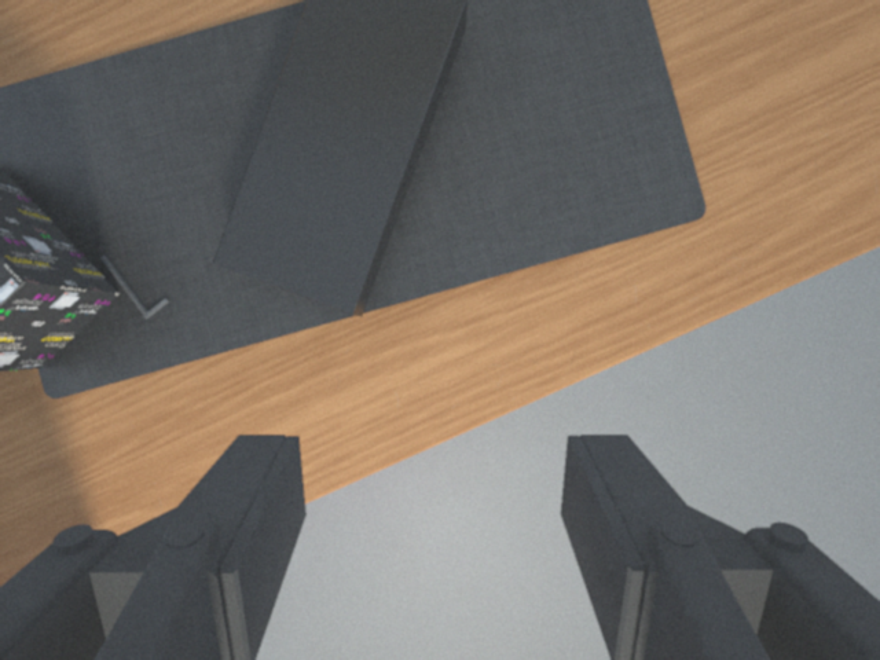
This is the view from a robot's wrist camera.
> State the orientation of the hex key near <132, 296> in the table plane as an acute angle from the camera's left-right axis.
52°.
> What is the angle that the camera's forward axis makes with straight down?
1°.
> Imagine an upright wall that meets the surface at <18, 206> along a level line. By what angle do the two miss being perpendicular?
90°.
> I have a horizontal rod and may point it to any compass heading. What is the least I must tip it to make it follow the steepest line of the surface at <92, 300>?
90°.
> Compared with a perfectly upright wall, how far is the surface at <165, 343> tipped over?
90°.
